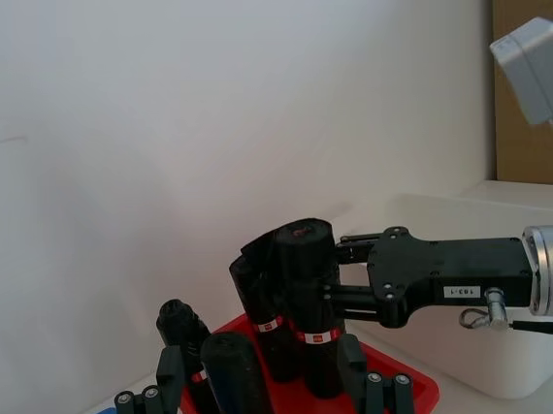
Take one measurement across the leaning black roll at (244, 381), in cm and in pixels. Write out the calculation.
Physical size ≈ 3.9 cm
Edges: (213, 392), (262, 375)
Size in pixels = √((262 - 213)² + (392 - 375)²) = 52 px
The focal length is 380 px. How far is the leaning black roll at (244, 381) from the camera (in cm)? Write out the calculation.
Distance = focal length × physical size / size in pixels = 380 × 3.9 / 52 = 28.5 cm
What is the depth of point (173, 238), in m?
0.52
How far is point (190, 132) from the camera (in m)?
0.51
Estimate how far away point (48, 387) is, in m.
0.47
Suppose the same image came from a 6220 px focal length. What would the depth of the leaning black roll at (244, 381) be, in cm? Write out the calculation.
Distance = focal length × physical size / size in pixels = 6220 × 3.9 / 52 = 466.5 cm
